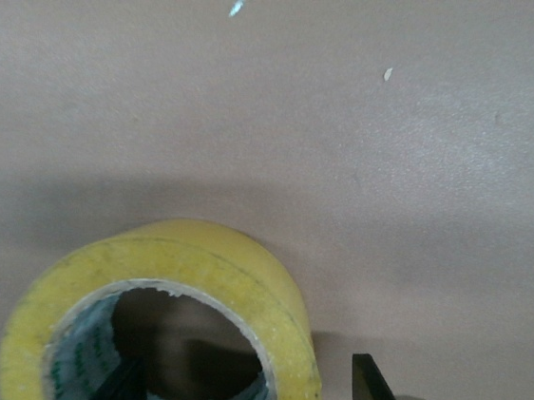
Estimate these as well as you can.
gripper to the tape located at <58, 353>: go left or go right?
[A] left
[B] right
[A] left
